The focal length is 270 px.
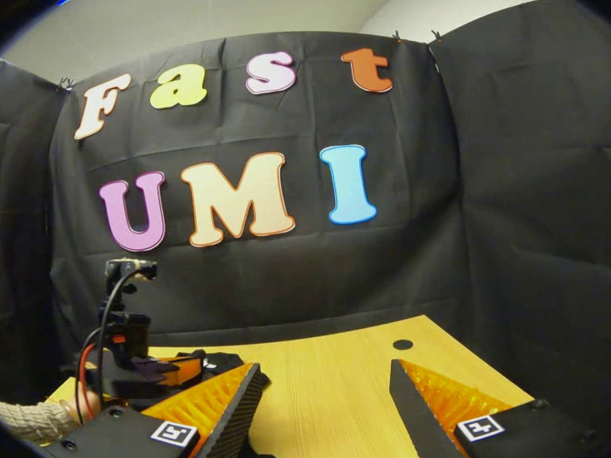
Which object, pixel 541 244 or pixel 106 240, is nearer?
pixel 541 244

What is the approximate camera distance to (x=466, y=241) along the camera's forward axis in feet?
3.133

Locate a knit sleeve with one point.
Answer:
(32,419)

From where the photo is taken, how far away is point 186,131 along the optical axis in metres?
0.845

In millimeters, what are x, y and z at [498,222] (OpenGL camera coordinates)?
(671, 50, -795)

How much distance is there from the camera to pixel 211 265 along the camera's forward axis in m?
0.858

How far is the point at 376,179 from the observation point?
923 millimetres

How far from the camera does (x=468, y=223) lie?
3.091 feet

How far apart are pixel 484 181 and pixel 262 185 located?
2.571 ft

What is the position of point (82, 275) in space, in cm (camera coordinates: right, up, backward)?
(-87.3, -16.1, -78.4)

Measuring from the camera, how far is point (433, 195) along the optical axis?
0.931 meters

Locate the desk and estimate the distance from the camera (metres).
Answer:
(332, 405), 0.409 metres

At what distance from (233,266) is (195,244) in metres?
0.155

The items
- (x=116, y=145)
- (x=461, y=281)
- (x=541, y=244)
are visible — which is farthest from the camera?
(x=461, y=281)

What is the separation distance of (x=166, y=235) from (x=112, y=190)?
298mm

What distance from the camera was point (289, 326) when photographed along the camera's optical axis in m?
0.896

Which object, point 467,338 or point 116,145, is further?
point 467,338

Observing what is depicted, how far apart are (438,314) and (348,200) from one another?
62.2cm

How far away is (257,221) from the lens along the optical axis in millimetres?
878
